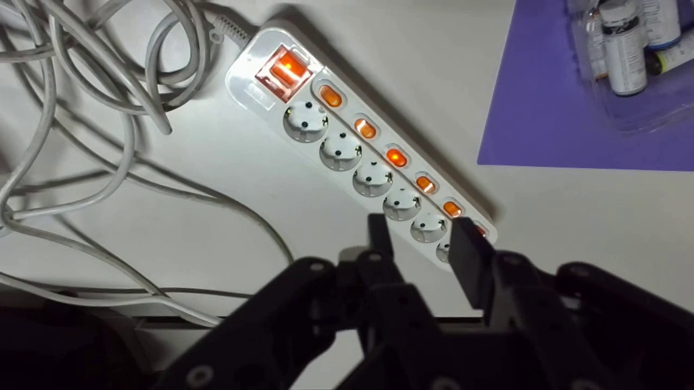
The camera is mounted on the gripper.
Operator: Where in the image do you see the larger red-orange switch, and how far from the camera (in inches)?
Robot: [288, 67], 12.5 inches
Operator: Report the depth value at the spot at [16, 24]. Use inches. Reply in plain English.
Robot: 12.9 inches, roughly.
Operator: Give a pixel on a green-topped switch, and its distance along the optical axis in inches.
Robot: This image doesn't seem to have a green-topped switch in it.
